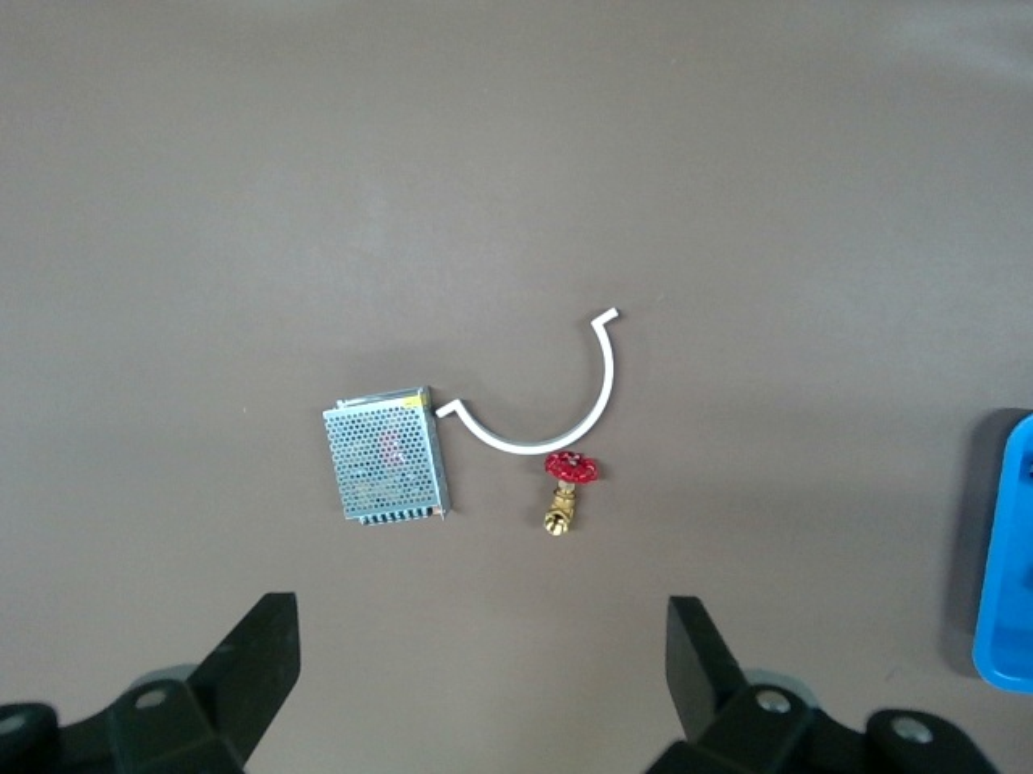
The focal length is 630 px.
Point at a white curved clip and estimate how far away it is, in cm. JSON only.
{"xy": [514, 447], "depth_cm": 60.8}
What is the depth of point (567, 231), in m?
0.600
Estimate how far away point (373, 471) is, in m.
0.608
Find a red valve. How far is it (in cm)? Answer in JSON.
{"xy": [568, 466], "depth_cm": 58.9}
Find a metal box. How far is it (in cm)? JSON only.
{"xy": [384, 452], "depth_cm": 60.4}
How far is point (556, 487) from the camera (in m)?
0.628
